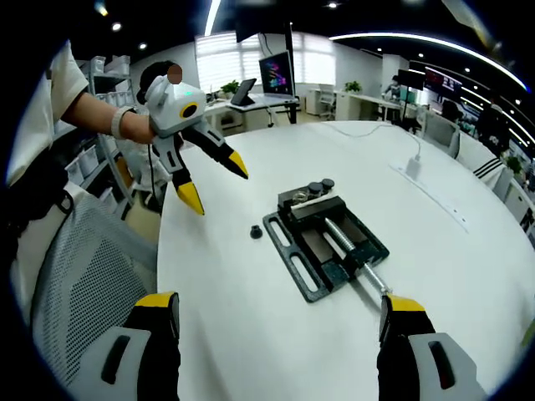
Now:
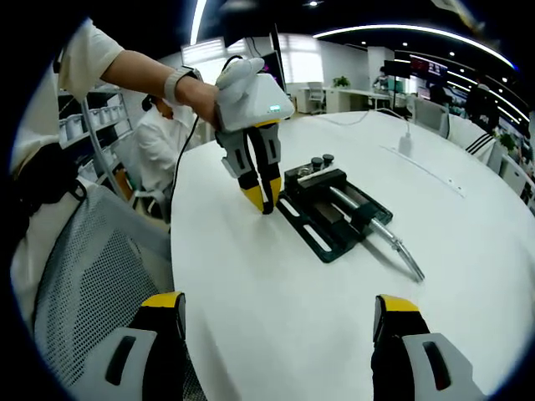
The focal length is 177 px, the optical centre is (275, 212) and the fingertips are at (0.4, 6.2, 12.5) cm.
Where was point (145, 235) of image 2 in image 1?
[133, 247]
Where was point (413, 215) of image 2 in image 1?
[410, 253]
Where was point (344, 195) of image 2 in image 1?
[340, 230]
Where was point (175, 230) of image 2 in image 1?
[162, 246]
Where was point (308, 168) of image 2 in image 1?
[304, 193]
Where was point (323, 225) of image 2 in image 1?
[313, 261]
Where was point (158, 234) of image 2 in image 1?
[145, 247]
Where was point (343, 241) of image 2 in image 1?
[330, 282]
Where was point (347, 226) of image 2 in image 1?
[337, 268]
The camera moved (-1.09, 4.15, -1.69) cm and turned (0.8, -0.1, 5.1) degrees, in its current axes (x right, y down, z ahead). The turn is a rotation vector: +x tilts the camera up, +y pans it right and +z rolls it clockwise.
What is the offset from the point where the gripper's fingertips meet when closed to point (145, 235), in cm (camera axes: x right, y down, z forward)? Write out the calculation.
In image 1: (133, 247)
Lens distortion: too large to triangulate
Depth: about 22.7 cm
Right of the camera: about -20.8 cm
Down from the camera: about 3.6 cm
From the fingertips = (right, down, depth) - fingertips = (-20.8, 3.6, 22.7) - (0.4, 6.2, 12.5) = (-21.2, -2.6, 10.2) cm
Between the fingers? no
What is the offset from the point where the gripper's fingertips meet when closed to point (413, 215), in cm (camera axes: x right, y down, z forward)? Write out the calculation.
In image 1: (410, 253)
Lens distortion: too large to triangulate
Depth: about 22.8 cm
Right of the camera: about 22.6 cm
Down from the camera: about 0.5 cm
From the fingertips = (right, down, depth) - fingertips = (22.6, 0.5, 22.8) - (0.4, 6.2, 12.5) = (22.2, -5.7, 10.3) cm
Between the fingers? no
